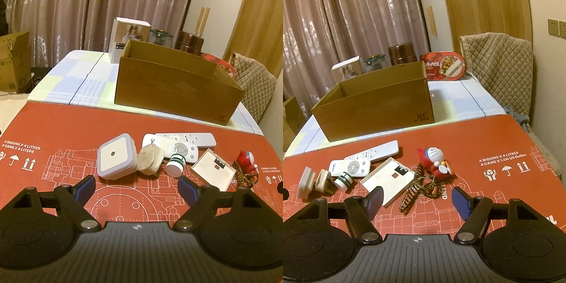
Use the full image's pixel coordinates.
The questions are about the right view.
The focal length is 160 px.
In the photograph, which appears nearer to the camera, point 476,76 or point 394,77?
point 394,77

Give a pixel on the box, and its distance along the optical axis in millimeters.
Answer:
(375, 109), 397 millimeters

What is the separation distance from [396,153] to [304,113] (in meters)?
1.93

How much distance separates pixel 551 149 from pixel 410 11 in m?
1.58

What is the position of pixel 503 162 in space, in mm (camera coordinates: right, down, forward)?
(158, 40, 297)

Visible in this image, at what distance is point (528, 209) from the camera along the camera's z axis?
6.9 centimetres

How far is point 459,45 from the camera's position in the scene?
68.6cm

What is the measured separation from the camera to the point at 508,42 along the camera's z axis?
62.9 cm

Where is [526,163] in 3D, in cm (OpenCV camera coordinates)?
(20.7, 4.2, 28.0)

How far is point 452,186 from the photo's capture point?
27.8cm

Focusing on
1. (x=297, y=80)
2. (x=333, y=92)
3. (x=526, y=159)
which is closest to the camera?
(x=526, y=159)

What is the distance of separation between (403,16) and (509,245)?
5.485 ft

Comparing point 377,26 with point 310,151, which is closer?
point 310,151

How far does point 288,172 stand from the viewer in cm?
38.5

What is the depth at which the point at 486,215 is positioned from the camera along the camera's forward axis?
72 millimetres

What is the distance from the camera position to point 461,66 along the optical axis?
61.5 cm

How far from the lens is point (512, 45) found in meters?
0.63

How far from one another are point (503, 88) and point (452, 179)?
694mm
